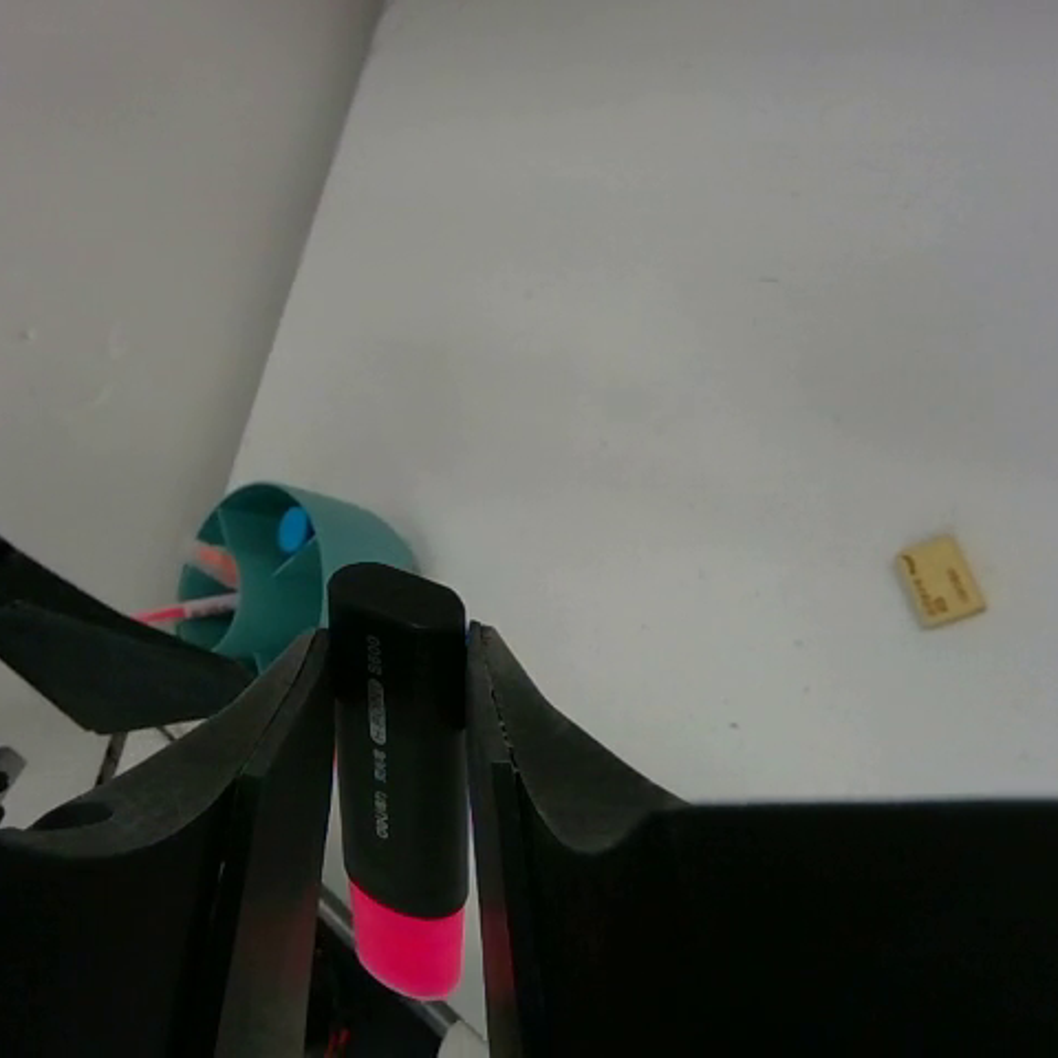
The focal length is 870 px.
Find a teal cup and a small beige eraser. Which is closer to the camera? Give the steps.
Teal cup: pixel (285, 574), depth ≈ 49.4 cm
Small beige eraser: pixel (946, 594), depth ≈ 34.1 cm
Comparison: 34.1 < 49.4
Closer: small beige eraser
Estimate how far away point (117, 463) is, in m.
0.689
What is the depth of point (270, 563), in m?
0.503
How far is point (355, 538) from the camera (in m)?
0.500
